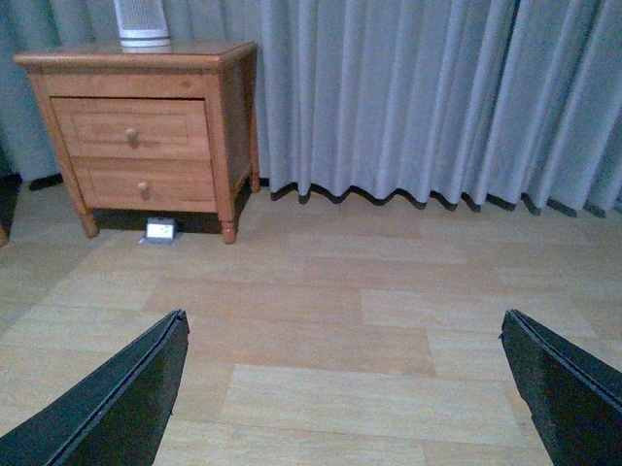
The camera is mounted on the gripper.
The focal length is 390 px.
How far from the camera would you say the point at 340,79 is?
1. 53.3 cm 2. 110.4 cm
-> 2
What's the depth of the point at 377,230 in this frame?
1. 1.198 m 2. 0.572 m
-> 1
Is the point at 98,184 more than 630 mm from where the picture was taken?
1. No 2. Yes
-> 2
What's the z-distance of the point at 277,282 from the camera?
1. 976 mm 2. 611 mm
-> 1
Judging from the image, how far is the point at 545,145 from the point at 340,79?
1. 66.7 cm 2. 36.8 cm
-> 1
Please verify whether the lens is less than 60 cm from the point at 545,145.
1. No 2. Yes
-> 1
